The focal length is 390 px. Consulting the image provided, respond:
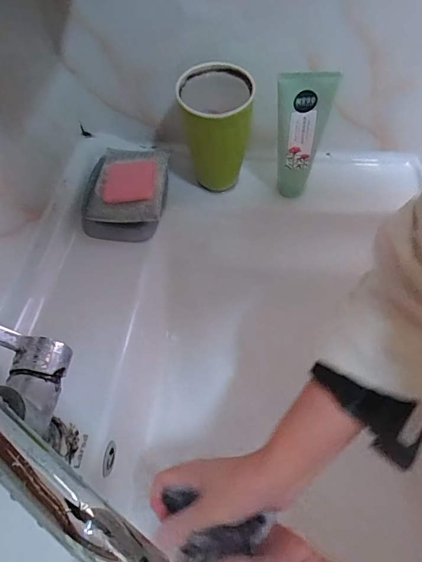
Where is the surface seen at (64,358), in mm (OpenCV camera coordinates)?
(-123, 64, 328)

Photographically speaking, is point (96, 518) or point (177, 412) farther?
point (177, 412)

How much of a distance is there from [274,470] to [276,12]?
430 mm

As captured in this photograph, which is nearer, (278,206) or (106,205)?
(106,205)

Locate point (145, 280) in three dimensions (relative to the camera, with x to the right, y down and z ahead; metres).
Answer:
(-0.081, 0.000, 0.485)

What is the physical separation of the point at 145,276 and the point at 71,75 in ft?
0.80

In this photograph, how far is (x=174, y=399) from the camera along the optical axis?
490 mm

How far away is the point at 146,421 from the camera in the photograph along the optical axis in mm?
474

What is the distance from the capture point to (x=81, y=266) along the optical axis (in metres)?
0.45

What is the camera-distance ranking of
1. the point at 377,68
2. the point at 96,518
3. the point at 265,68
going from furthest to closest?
the point at 265,68
the point at 377,68
the point at 96,518

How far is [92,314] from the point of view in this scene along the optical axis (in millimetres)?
469

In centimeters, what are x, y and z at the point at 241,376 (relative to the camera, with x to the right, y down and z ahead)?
(3.9, 12.4, 50.7)

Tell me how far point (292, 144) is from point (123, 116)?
0.717 ft

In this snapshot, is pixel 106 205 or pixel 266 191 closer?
pixel 106 205

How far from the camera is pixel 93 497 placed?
0.539ft

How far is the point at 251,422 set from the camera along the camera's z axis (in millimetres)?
486

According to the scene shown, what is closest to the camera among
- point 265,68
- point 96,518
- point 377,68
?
point 96,518

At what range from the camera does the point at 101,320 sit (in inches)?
18.68

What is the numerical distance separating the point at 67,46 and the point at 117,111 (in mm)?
91

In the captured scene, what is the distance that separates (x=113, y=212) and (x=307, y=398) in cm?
28.7

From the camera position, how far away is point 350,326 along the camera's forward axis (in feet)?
0.98

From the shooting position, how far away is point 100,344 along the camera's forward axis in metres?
0.47

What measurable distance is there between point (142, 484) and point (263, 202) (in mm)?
363
